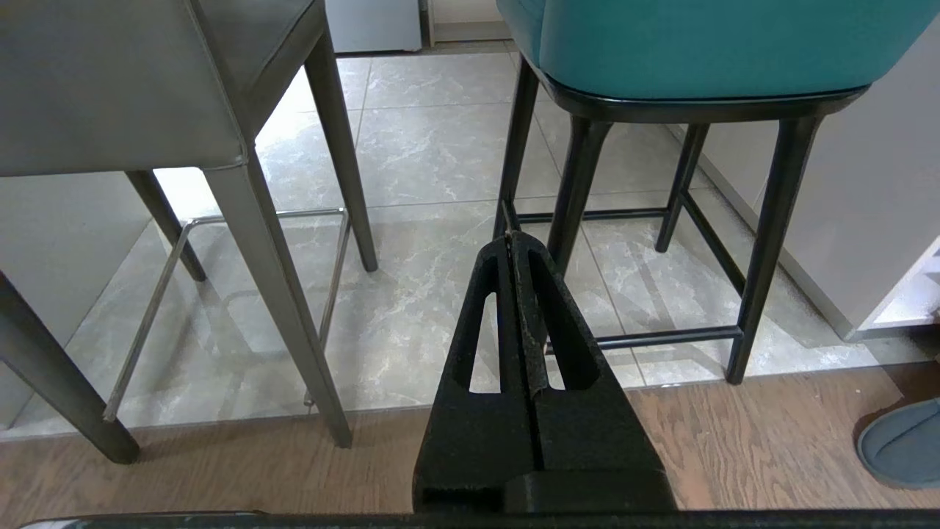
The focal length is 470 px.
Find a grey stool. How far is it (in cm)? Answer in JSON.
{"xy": [118, 81], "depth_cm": 37.3}
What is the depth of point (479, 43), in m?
2.210
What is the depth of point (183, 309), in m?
1.022
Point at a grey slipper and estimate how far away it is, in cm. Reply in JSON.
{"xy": [903, 441], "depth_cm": 73.7}
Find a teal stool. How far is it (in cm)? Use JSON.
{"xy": [698, 44], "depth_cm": 43.0}
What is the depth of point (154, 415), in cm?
84.0
